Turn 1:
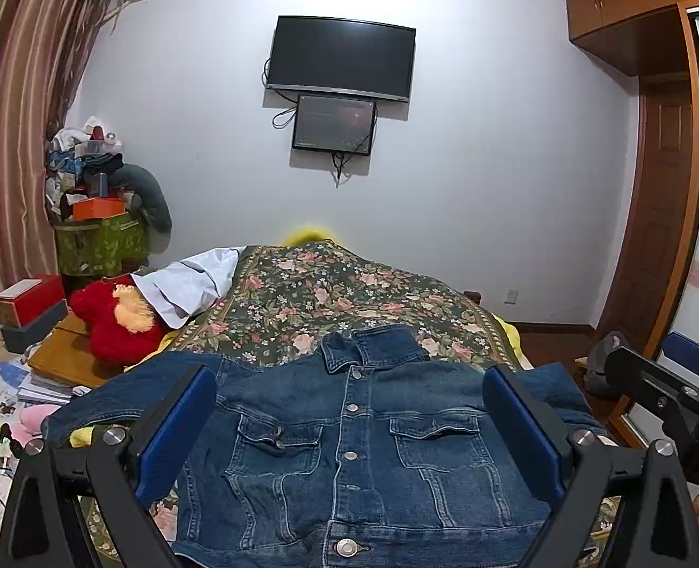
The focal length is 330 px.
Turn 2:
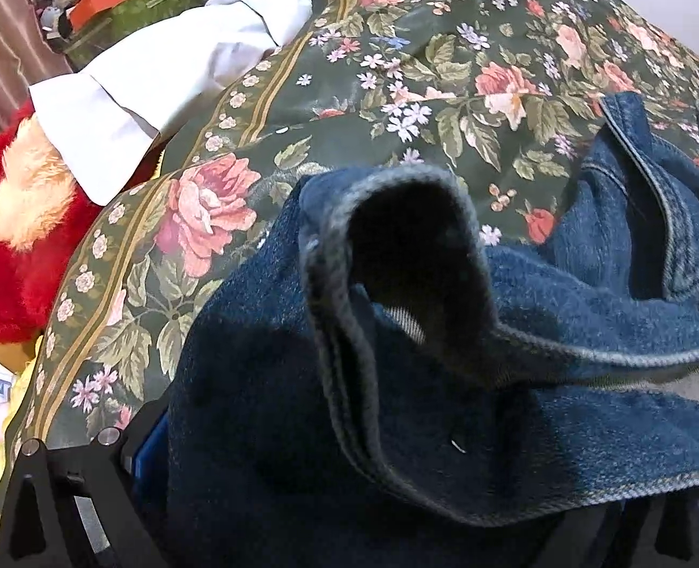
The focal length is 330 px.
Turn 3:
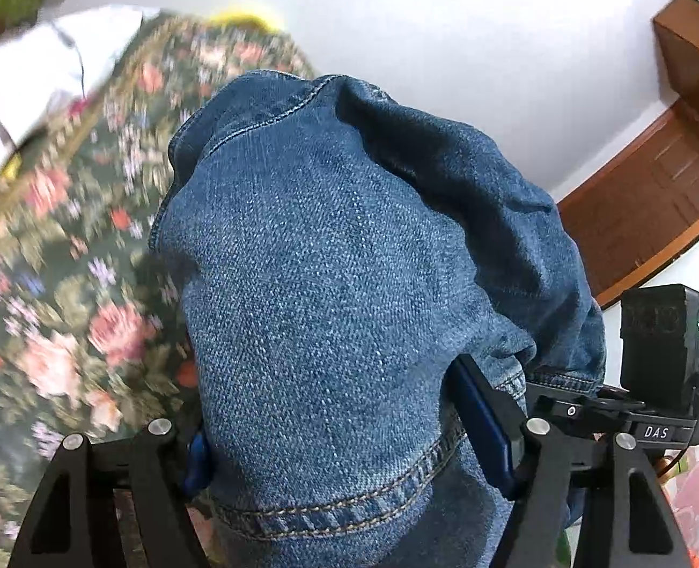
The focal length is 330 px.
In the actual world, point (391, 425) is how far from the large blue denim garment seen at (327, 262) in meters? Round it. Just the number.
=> 0.05
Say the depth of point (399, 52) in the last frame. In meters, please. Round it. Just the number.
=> 1.16
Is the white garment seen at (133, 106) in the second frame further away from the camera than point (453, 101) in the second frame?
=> yes
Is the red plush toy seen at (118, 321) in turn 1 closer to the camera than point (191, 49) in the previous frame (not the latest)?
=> no
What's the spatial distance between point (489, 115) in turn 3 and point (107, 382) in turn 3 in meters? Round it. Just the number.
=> 1.84
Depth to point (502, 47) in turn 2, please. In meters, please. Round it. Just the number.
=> 0.19
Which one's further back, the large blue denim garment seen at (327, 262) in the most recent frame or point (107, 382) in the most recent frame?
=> point (107, 382) in the most recent frame
